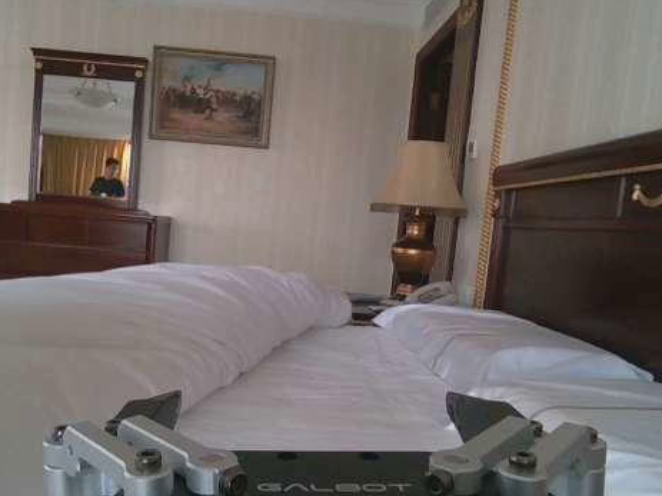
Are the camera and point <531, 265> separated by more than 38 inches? yes
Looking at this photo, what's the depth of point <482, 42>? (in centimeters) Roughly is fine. 259 centimeters
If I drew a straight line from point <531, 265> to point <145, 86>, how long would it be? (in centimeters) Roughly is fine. 277 centimeters
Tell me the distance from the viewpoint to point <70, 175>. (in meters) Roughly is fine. 3.54 meters
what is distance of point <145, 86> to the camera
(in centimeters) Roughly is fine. 358 centimeters
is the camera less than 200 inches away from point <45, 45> yes
